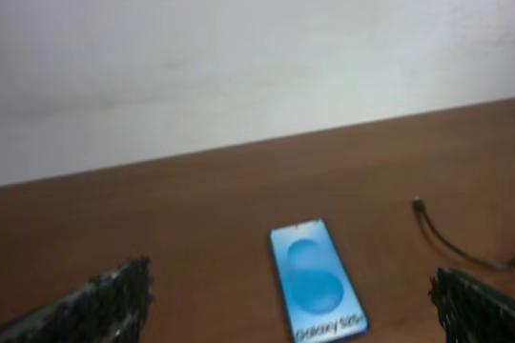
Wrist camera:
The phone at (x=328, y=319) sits 247 millimeters from the gripper's fingertips.
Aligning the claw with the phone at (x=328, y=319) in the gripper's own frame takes 31 millimeters to the right and 199 millimeters down.
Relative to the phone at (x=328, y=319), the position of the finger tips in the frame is higher.
